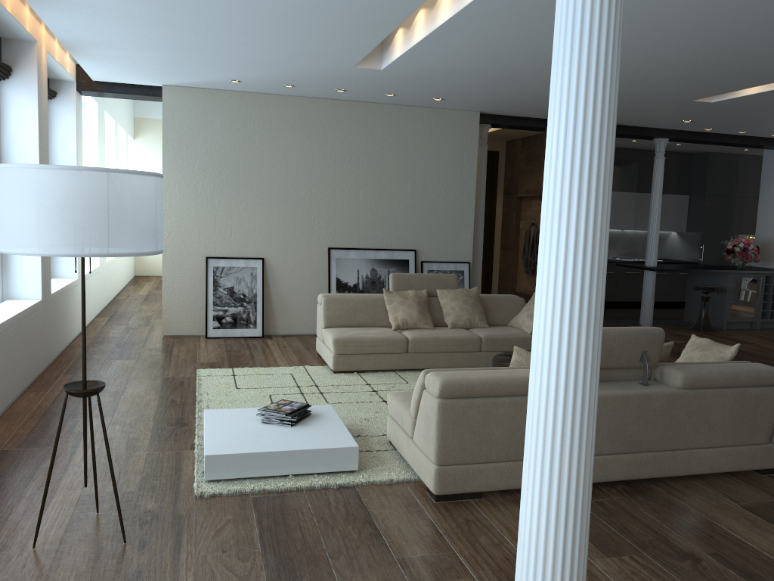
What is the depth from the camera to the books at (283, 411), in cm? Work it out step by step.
Edge pixels: (258, 409), (310, 411)
Real size parallel to the image plane ≈ 35.4 cm
Apparent size = sqrt((310 - 258)^2 + (411 - 409)^2) = 52 px
Focal length ≈ 670 px
Depth = focal length * real size / apparent size = 670 * 35.4 / 52 = 456.1 cm
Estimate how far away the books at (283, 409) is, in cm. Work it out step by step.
Edge pixels: (259, 409), (302, 409)
Real size parallel to the image plane ≈ 29.3 cm
Apparent size = 302 - 259 = 43 px
Depth = focal length * real size / apparent size = 670 * 29.3 / 43 = 456.5 cm
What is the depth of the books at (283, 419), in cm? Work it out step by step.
Edge pixels: (261, 419), (311, 414)
Real size parallel to the image plane ≈ 33.7 cm
Apparent size = sqrt((311 - 261)^2 + (419 - 414)^2) = 50 px
Depth = focal length * real size / apparent size = 670 * 33.7 / 50 = 451.6 cm
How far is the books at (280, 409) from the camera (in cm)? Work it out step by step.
Edge pixels: (257, 414), (310, 405)
Real size parallel to the image plane ≈ 36.2 cm
Apparent size = sqrt((310 - 257)^2 + (414 - 405)^2) = 54 px
Depth = focal length * real size / apparent size = 670 * 36.2 / 54 = 449.1 cm
